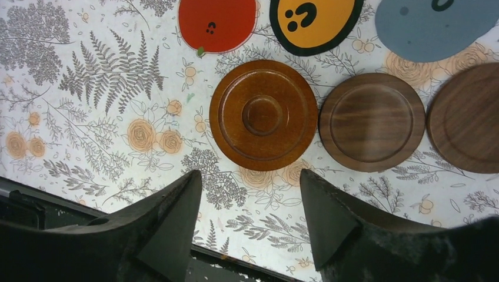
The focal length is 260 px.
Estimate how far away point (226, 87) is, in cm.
25.6
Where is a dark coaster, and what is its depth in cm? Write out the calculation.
Location: (372, 121)
Opposite edges: (371, 73), (371, 172)
Size in pixels = 172 - 73 = 99 px
Real size ~ 9.0 cm
Distance = focal length * real size / size in pixels = 260 * 9.0 / 99 = 23.6 cm
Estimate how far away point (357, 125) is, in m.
0.232
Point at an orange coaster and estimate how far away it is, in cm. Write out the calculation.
Location: (315, 21)
Opposite edges: (273, 27), (352, 27)
Size in pixels = 352 - 273 = 79 px
Real size ~ 7.2 cm
Distance = focal length * real size / size in pixels = 260 * 7.2 / 79 = 23.7 cm
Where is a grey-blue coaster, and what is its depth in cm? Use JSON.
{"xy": [432, 23], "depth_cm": 21.1}
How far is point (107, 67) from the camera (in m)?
0.305
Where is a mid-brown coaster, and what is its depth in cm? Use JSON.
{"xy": [263, 114], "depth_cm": 25.6}
